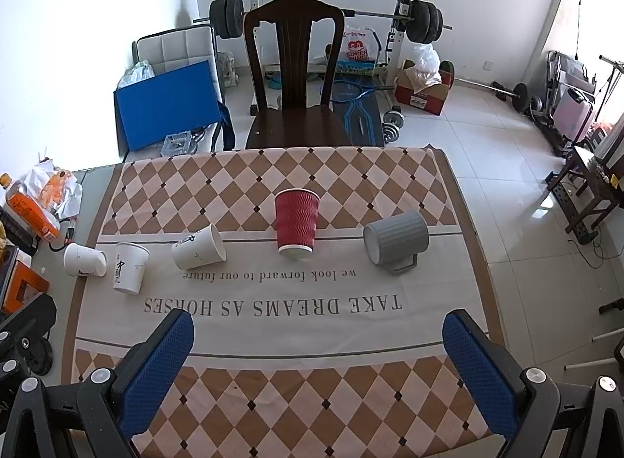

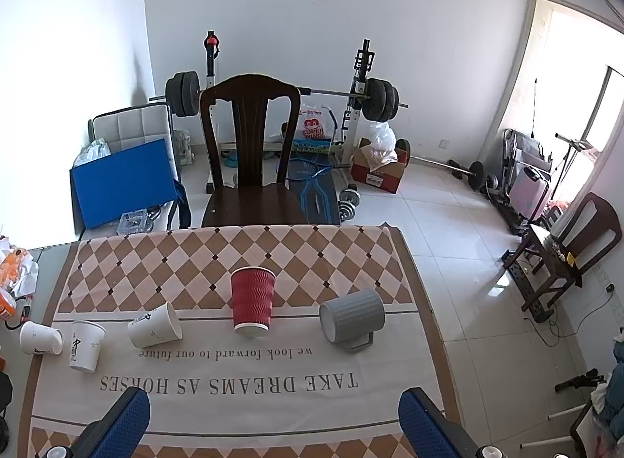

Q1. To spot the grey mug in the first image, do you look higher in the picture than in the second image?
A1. Yes.

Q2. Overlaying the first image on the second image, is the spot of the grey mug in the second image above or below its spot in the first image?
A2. Below.

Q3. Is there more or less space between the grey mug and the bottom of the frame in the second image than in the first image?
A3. Less.

